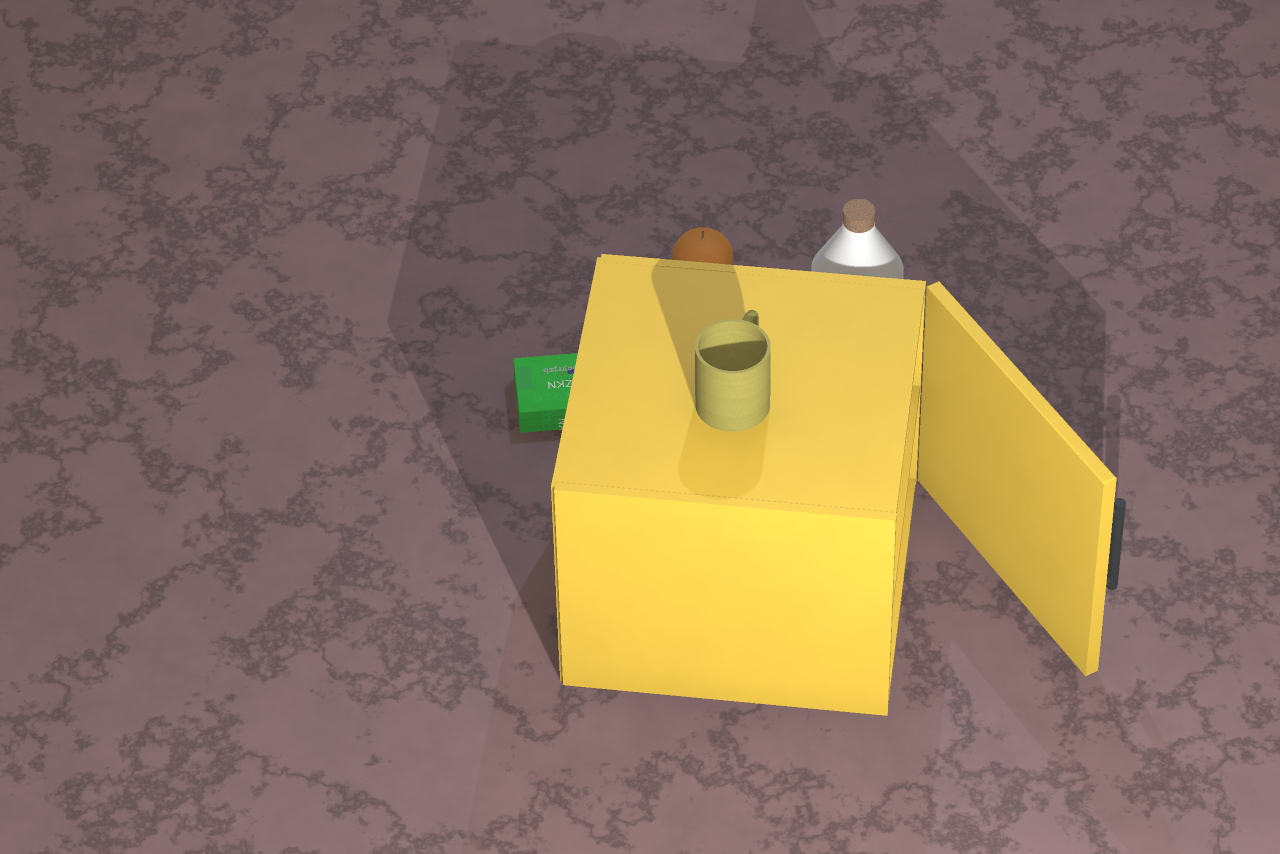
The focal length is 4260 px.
range to the mug seen at (x=733, y=373) = 3.80 m
dist the spot at pixel (x=790, y=596) to the spot at pixel (x=866, y=694) = 0.15 m
3D distance between the mug seen at (x=733, y=373) and the spot at pixel (x=1205, y=247) = 0.79 m
